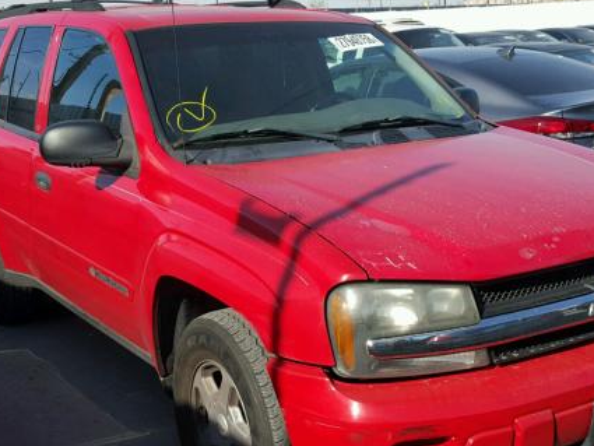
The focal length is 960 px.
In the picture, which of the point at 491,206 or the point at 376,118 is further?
the point at 376,118

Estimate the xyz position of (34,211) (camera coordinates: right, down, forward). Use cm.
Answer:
(-129, -5, 478)

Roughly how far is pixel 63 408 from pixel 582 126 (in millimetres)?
4147

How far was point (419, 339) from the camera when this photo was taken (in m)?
2.76

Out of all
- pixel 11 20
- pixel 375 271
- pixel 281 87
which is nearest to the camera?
pixel 375 271

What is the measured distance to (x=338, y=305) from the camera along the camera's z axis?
2770 mm

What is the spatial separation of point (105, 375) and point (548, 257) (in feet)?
9.47

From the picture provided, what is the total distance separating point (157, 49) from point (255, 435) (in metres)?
1.86

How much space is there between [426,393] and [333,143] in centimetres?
143

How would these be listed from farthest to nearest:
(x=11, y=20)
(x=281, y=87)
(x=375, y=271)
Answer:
(x=11, y=20) > (x=281, y=87) > (x=375, y=271)

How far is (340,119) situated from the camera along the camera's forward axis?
4.09 m

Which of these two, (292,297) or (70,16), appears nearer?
(292,297)

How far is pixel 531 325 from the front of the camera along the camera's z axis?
2851 millimetres

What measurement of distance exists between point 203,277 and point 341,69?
1632 mm

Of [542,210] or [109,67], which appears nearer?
[542,210]

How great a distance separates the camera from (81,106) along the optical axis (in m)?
4.40

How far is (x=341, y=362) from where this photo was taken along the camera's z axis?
2.77m

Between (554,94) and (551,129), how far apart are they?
1.69ft

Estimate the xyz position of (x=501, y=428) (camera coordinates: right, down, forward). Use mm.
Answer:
(586, 591, 2711)

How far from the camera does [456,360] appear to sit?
2807mm

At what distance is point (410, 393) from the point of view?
8.98ft

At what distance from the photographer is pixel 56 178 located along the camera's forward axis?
4.44m

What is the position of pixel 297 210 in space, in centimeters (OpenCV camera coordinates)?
(0, -4, 312)
